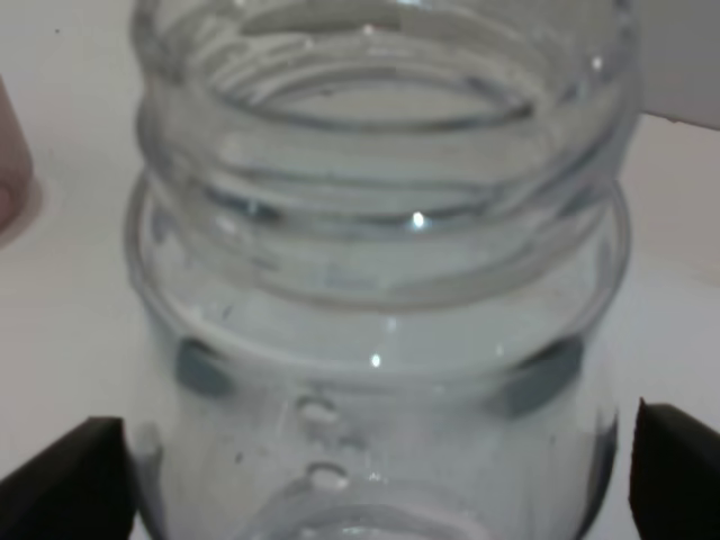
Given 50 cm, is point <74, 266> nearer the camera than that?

Yes

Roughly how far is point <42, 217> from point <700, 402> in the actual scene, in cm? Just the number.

25.3

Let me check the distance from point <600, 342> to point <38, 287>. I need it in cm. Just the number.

20.3

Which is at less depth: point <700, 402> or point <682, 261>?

point <700, 402>

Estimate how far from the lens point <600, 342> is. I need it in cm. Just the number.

23.8

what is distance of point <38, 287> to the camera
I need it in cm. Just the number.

25.1

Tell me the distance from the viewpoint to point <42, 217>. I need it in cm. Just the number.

27.7

